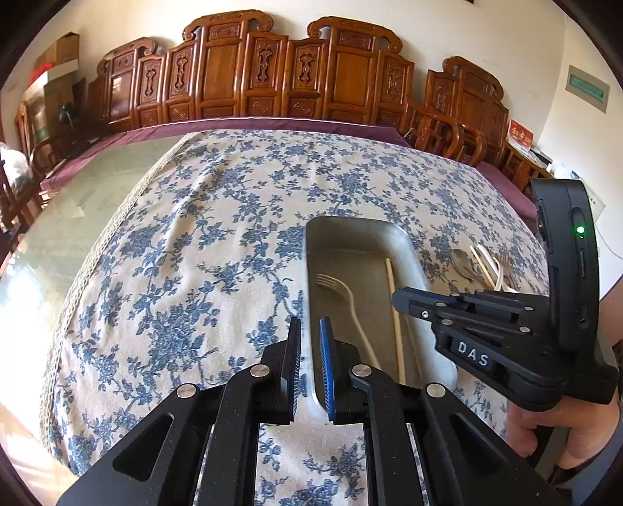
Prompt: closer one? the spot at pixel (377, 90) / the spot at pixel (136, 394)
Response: spot at pixel (136, 394)

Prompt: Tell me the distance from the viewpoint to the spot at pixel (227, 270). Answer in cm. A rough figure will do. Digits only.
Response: 27

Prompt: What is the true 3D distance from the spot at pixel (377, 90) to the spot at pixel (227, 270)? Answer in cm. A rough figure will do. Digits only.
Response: 130

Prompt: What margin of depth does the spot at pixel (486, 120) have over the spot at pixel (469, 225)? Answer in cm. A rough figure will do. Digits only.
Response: 64

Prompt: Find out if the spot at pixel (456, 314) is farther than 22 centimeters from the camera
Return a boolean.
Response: False

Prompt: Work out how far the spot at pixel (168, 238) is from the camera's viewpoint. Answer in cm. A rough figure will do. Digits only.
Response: 29

